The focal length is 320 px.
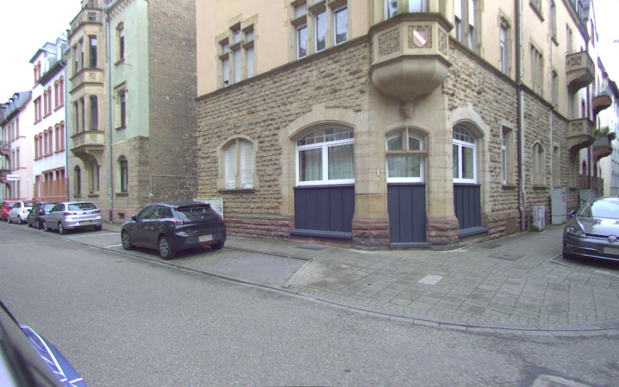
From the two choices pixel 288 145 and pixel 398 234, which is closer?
pixel 398 234

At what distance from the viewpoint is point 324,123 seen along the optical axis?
9173mm

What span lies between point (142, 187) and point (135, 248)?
299 inches

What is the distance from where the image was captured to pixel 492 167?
403 inches

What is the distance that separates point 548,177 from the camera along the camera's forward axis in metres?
14.5

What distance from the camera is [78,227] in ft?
47.9

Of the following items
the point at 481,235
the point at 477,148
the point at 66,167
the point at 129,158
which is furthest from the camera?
the point at 66,167

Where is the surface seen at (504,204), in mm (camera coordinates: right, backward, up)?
(6763, -10906, -396)

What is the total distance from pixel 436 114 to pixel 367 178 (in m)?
2.39

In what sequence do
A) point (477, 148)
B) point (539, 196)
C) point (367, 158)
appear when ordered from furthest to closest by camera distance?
1. point (539, 196)
2. point (477, 148)
3. point (367, 158)

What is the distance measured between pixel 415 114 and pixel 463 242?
3533mm

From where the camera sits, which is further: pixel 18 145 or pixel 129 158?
pixel 18 145

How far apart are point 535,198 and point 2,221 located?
33.5 m

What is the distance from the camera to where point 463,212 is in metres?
9.09

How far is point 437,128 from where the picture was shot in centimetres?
819

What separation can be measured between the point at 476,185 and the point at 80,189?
79.3ft

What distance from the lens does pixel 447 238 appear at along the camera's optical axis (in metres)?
8.09

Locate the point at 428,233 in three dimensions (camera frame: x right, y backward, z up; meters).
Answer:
(3.15, -8.22, -1.03)

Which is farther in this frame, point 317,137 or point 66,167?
point 66,167

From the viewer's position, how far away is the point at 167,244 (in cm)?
804

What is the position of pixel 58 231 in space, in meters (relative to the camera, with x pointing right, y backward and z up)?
(-11.25, -14.70, -1.73)

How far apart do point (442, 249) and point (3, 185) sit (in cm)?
5034

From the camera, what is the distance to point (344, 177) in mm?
9492
